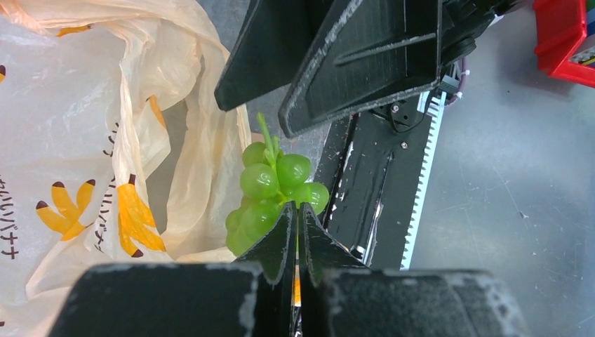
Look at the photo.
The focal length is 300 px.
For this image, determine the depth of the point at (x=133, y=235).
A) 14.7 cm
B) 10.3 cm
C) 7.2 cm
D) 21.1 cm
D) 21.1 cm
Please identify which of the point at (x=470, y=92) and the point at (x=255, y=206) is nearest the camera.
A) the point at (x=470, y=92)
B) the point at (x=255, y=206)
B) the point at (x=255, y=206)
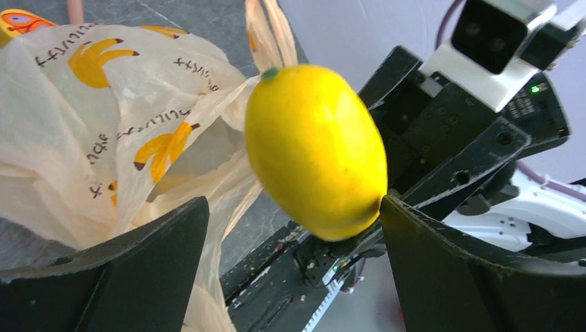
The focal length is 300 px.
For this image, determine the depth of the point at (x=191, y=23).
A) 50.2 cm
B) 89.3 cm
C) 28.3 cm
A) 50.2 cm
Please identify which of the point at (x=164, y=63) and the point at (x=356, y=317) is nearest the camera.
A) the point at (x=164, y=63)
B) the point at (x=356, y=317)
A) the point at (x=164, y=63)
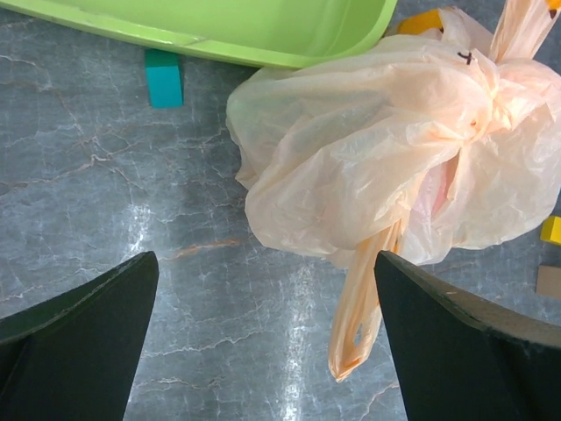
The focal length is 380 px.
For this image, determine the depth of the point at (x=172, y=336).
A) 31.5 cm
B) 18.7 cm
A) 31.5 cm
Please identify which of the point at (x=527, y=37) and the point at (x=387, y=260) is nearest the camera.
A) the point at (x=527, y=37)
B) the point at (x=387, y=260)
B) the point at (x=387, y=260)
